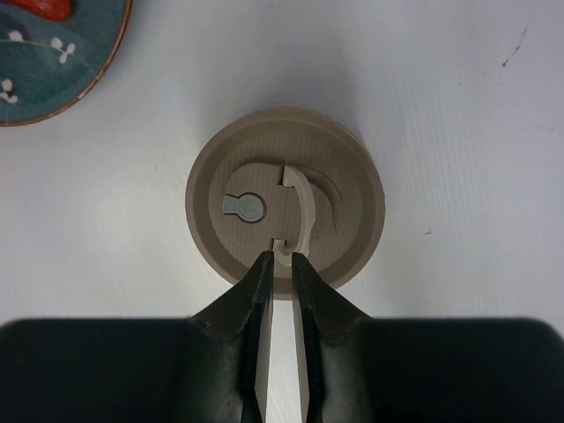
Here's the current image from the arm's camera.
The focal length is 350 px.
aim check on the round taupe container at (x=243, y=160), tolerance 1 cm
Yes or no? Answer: No.
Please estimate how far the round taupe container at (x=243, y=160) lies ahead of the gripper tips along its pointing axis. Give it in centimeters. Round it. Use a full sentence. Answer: To be level with the round taupe container at (x=243, y=160), the gripper must still advance 7 cm.
